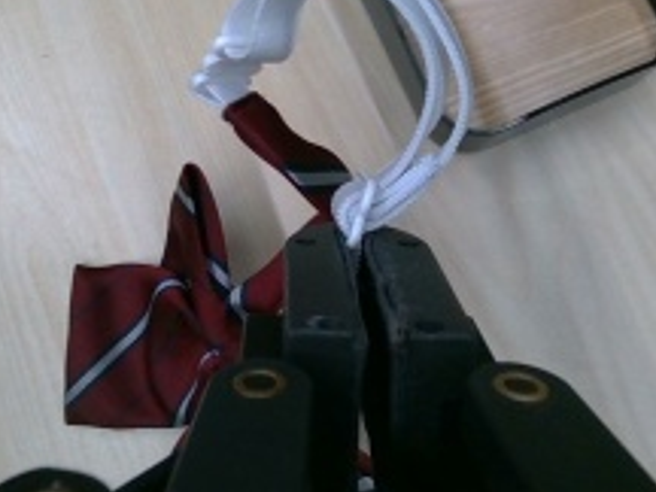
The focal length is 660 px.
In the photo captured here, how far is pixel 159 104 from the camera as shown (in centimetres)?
26.0

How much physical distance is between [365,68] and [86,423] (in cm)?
17.4

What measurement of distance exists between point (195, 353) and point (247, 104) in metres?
0.111

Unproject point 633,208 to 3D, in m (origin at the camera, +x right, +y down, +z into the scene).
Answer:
(0.116, -0.015, 0.258)

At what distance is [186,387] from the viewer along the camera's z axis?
23.8 centimetres

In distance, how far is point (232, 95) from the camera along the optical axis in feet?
0.523

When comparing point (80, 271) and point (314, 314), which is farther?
point (80, 271)

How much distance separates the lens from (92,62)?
261 millimetres

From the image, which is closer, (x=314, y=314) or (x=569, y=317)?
(x=314, y=314)

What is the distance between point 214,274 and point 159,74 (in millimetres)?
88

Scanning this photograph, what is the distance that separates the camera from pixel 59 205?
0.838ft

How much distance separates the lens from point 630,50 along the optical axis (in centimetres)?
25.4

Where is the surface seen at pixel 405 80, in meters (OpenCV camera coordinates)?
(0.030, -0.065, 0.258)

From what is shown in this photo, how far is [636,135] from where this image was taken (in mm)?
261

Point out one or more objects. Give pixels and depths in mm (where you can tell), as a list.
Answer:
- white elastic (435, 62)
- bow (150, 326): 239 mm

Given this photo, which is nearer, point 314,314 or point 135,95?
point 314,314

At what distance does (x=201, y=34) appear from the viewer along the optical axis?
0.263 metres
